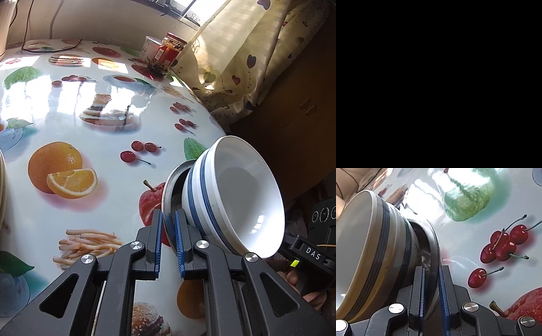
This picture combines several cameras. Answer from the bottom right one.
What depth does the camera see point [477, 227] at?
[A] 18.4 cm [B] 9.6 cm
[A]
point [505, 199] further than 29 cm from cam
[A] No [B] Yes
[A]
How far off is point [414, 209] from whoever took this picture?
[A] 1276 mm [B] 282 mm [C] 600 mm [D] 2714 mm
[B]
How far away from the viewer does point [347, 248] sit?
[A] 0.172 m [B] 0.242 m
[A]
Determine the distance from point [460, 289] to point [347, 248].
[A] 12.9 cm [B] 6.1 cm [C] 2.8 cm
[A]
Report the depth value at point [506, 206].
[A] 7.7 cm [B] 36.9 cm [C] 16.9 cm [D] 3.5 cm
[C]
